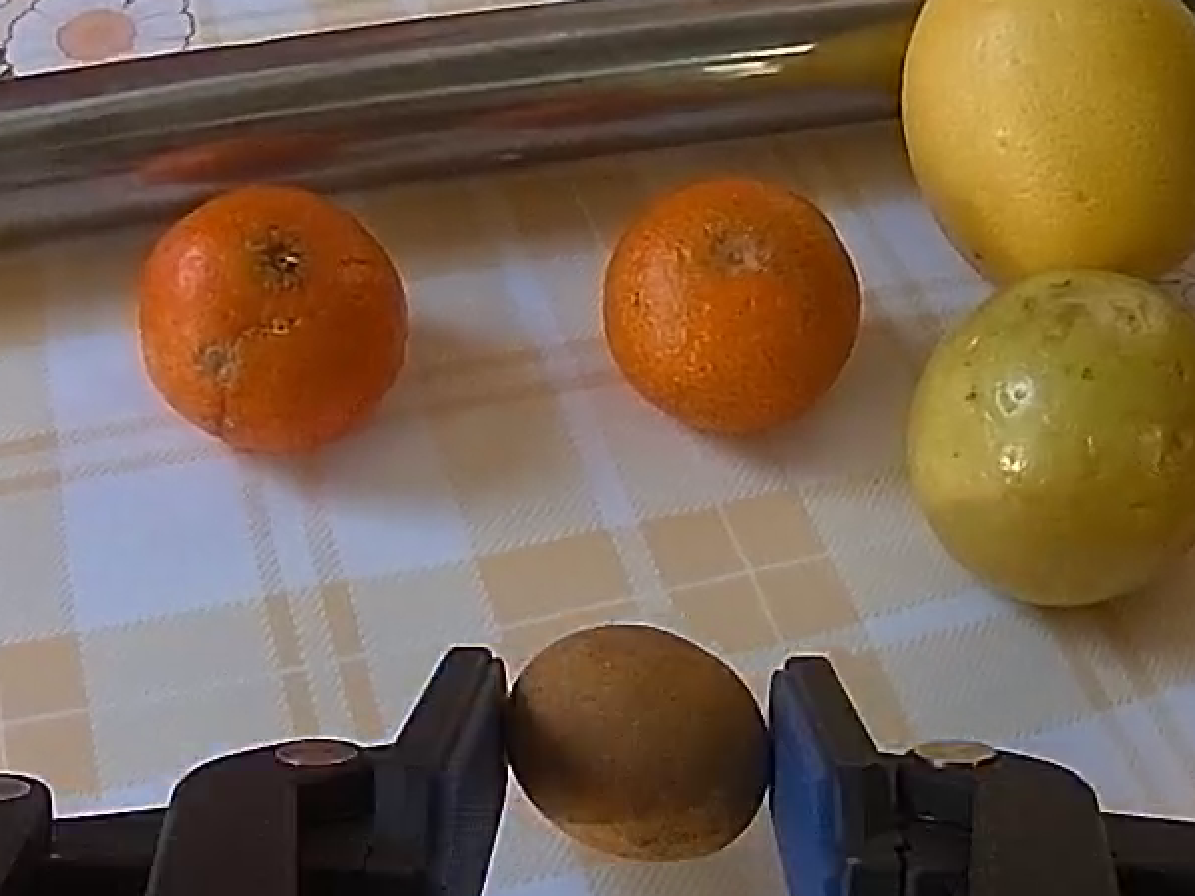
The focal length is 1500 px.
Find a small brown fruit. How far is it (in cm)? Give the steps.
Location: (638, 741)
Edge pixels: (639, 626), (639, 861)
Apparent size = 861 − 626 = 235 px
Physical size ≈ 2.3 cm
Depth = focal length × physical size / apparent size = 1500 × 2.3 / 235 = 14.7 cm
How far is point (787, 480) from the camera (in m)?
0.217
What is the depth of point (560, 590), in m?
0.201
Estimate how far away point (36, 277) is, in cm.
23.0
